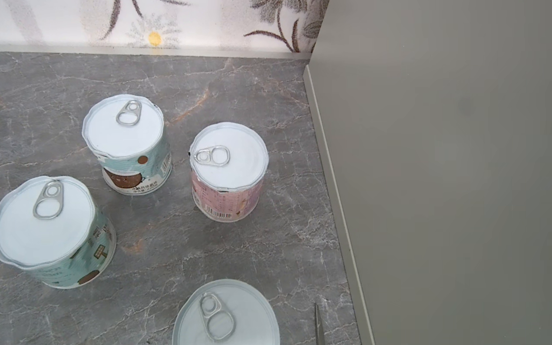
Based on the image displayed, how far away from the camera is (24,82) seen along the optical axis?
34.2cm

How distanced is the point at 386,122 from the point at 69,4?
1.404ft

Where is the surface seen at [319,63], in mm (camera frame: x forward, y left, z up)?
(394, -53, 129)

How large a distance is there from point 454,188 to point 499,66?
0.204ft

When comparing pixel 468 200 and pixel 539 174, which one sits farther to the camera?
pixel 468 200

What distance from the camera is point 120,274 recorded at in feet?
0.824

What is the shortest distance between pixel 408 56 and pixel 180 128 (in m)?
0.248

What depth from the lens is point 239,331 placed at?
19.6 centimetres

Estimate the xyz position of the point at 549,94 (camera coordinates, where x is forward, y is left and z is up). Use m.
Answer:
(0.140, -0.114, 0.030)

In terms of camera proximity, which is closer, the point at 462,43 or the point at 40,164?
the point at 462,43

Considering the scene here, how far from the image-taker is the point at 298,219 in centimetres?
32.3

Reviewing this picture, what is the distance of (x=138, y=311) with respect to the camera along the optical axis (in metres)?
0.239

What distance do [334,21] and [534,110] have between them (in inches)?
9.92

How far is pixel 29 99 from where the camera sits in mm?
330

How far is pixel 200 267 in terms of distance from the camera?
0.890ft

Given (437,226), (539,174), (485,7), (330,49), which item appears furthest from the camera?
(330,49)

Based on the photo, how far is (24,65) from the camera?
356mm

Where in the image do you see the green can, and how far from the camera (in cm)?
(224, 341), 19.1 cm
